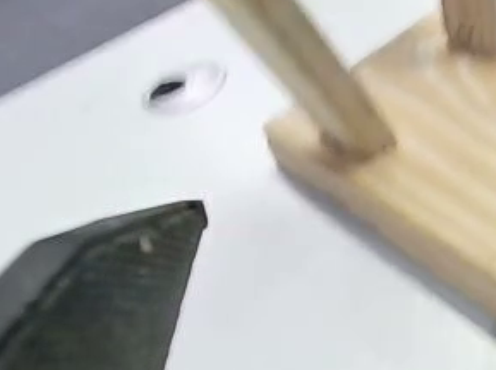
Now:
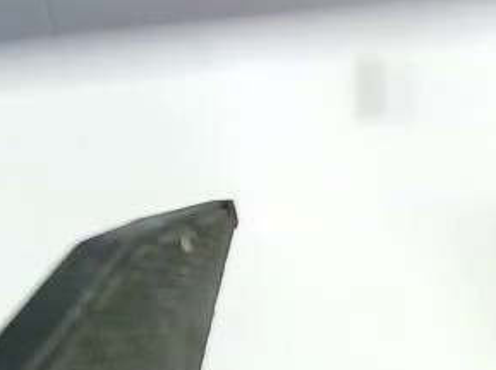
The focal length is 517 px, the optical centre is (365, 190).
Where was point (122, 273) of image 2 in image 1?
on the gripper
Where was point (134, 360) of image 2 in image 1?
on the gripper
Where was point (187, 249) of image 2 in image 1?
on the gripper
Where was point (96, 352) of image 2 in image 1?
on the gripper
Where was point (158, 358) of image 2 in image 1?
on the gripper
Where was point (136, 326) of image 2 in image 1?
on the gripper
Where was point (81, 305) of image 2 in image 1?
on the gripper
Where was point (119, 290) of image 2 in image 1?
on the gripper
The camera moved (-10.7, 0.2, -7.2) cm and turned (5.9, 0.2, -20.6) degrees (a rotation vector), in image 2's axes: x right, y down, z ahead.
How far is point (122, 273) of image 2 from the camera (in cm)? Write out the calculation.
Same point in image 1: it moves with the camera, so can't triangulate
Depth by eye ~ 6.5 cm
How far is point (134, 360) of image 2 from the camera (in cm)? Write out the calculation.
Same point in image 1: it moves with the camera, so can't triangulate
Depth by eye ~ 6.7 cm
